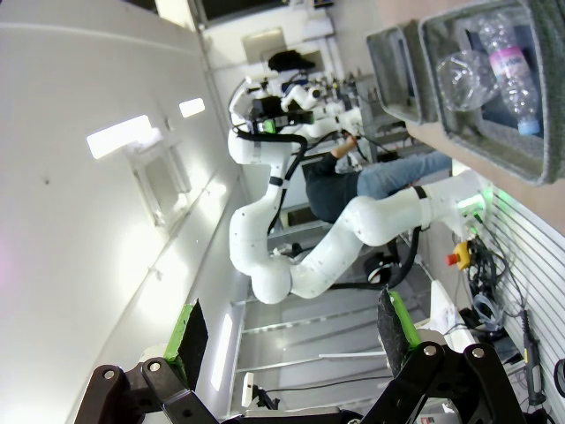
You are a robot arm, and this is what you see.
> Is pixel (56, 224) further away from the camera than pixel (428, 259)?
Nope.
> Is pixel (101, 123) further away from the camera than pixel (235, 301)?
Nope.
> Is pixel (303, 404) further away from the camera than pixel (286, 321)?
Nope.
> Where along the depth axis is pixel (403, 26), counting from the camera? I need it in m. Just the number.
0.51
